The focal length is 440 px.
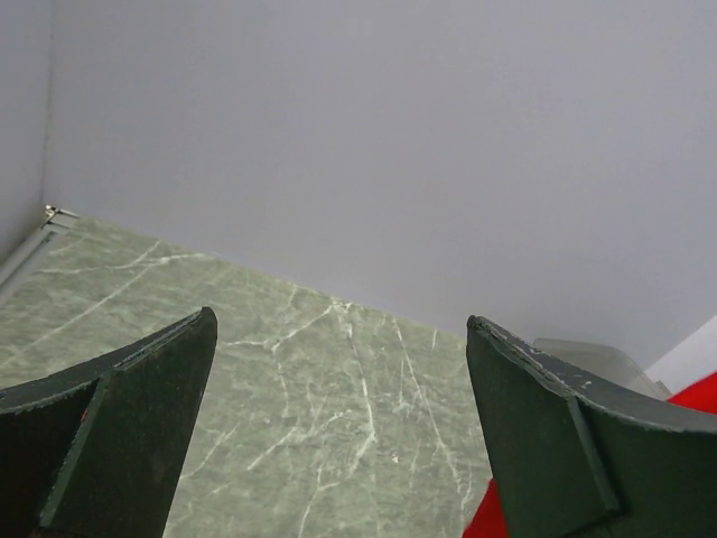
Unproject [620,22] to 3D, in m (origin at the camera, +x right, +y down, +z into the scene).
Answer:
(0.328, -0.310, 0.540)

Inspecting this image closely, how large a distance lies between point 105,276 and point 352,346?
370 mm

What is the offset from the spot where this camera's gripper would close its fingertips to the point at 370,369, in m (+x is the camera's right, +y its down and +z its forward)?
(0.027, 0.134, 0.533)

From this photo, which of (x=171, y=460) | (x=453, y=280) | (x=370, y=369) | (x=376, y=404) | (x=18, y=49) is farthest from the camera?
(x=453, y=280)

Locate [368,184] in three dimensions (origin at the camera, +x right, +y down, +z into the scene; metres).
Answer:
(0.017, -0.131, 0.658)

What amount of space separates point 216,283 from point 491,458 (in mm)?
611

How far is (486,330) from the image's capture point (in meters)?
0.129

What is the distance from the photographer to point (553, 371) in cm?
9.5

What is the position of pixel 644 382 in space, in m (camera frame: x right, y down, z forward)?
(0.573, 0.221, 0.864)

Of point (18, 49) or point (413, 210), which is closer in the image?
point (18, 49)

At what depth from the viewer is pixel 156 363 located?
0.106 metres

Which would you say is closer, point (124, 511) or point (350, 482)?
point (124, 511)

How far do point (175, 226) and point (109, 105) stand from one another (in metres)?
0.192

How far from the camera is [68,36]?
52.1cm

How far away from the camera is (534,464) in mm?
92

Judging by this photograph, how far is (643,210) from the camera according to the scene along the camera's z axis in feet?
2.327

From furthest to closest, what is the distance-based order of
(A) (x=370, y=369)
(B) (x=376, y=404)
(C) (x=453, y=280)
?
(C) (x=453, y=280) → (A) (x=370, y=369) → (B) (x=376, y=404)

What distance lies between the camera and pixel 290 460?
511mm

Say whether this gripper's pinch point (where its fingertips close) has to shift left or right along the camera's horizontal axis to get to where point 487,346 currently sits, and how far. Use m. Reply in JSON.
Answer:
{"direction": "right", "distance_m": 0.044}

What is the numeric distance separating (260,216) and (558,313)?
1.928ft

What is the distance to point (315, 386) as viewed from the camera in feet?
2.002

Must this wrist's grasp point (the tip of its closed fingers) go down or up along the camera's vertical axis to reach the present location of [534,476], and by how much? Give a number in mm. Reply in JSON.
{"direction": "down", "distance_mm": 26}

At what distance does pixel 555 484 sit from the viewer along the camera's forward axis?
0.082 meters

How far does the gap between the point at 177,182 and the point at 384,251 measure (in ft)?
1.110

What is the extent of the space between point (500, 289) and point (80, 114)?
71.0cm

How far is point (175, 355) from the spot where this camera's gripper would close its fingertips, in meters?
0.054

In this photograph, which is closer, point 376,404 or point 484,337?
point 484,337
